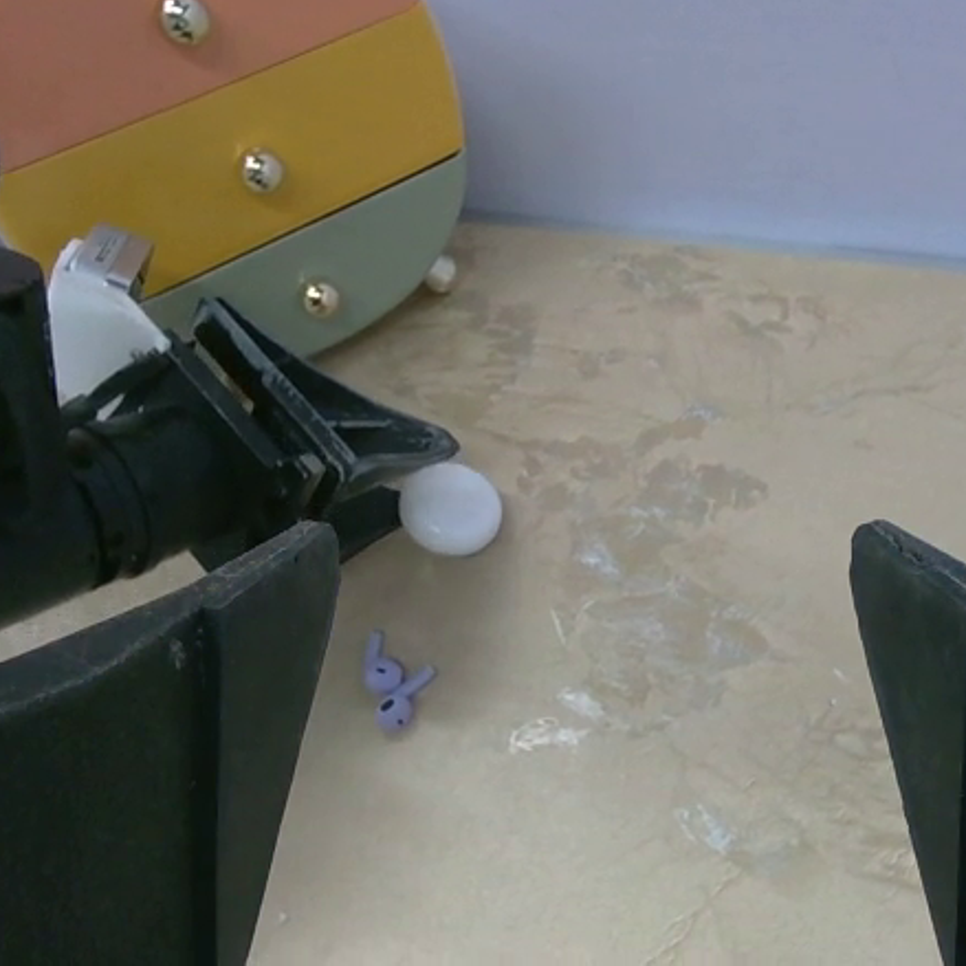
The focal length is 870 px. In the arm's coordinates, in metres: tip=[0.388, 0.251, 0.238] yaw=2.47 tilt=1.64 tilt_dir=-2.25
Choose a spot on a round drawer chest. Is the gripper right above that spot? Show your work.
Round drawer chest: pixel (212, 108)
Spot straight below the gripper: (690, 906)
Error right in the picture ~ -0.186 m
Error up in the picture ~ 0.295 m
Picture right, in the arm's axes = (cos(yaw), sin(yaw)) = (cos(2.47), sin(2.47)) = (-0.783, 0.622)
Picture up, in the arm's axes = (-sin(yaw), cos(yaw)) = (-0.622, -0.783)
Move = error right * picture right + error up * picture up = -0.186 * (-0.783, 0.622) + 0.295 * (-0.622, -0.783) = (-0.038, -0.347) m
Goal = tip + move = (0.388, 0.251) + (-0.038, -0.347) = (0.350, -0.096) m
Length of the move = sqrt((-0.038)**2 + (-0.347)**2) = 0.349 m
Lined up (within 0.02 m)? 0.349 >= 0.02, so no
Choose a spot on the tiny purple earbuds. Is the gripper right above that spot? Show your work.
Tiny purple earbuds: pixel (392, 685)
Spot straight below the gripper: (690, 906)
Error right in the picture ~ -0.123 m
Error up in the picture ~ 0.090 m
Picture right, in the arm's axes = (cos(yaw), sin(yaw)) = (cos(2.47), sin(2.47)) = (-0.783, 0.622)
Picture up, in the arm's axes = (-sin(yaw), cos(yaw)) = (-0.622, -0.783)
Move = error right * picture right + error up * picture up = -0.123 * (-0.783, 0.622) + 0.090 * (-0.622, -0.783) = (0.040, -0.147) m
Goal = tip + move = (0.388, 0.251) + (0.040, -0.147) = (0.428, 0.104) m
Length of the move = sqrt(0.040**2 + (-0.147)**2) = 0.152 m
Lined up (within 0.02 m)? 0.152 >= 0.02, so no
